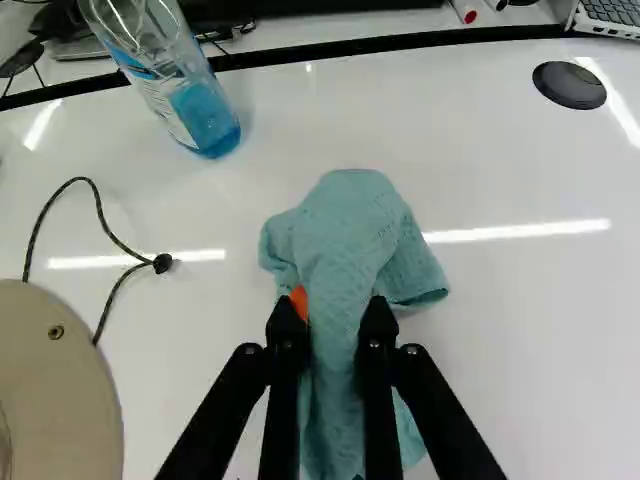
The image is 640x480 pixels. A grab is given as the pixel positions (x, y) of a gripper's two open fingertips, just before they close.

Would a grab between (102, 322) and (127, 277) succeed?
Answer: No

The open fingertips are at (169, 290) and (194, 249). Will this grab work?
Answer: No

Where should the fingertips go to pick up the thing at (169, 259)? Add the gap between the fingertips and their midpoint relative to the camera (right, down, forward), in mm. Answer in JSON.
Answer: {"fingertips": [[154, 285], [177, 244]], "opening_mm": 43, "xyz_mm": [-154, 16, 226]}

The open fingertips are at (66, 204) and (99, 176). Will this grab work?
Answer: No

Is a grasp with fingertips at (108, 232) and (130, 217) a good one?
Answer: Yes

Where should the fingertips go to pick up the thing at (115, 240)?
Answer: [[93, 237], [139, 201]]

